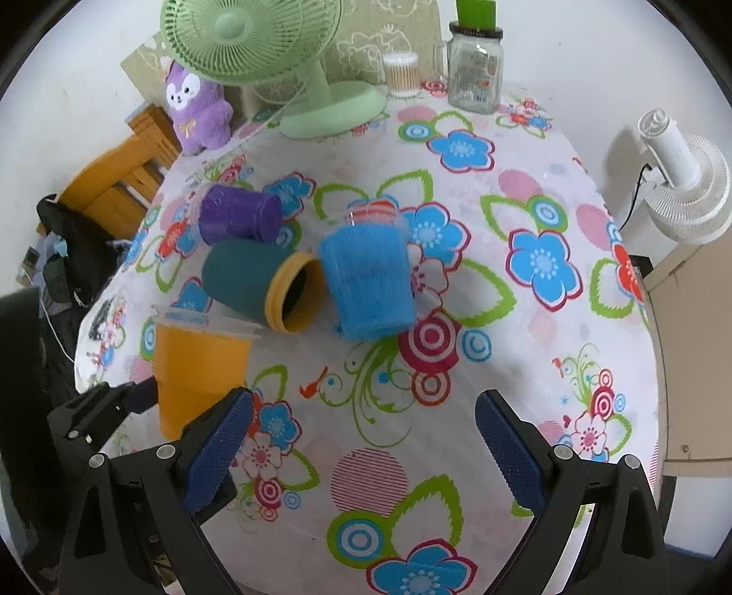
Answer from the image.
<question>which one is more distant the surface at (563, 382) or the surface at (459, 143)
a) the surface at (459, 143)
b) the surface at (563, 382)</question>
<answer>a</answer>
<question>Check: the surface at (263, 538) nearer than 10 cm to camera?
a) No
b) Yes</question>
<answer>a</answer>
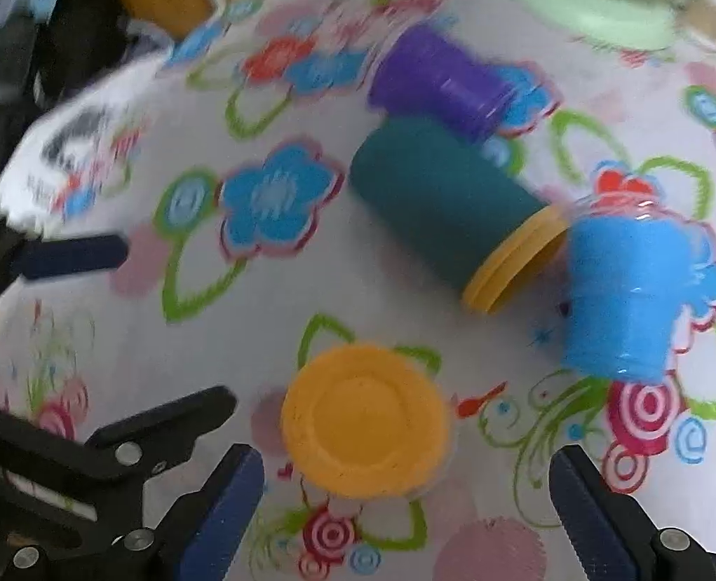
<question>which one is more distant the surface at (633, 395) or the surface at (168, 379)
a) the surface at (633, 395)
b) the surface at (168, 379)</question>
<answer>b</answer>
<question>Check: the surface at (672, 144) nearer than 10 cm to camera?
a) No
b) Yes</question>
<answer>a</answer>
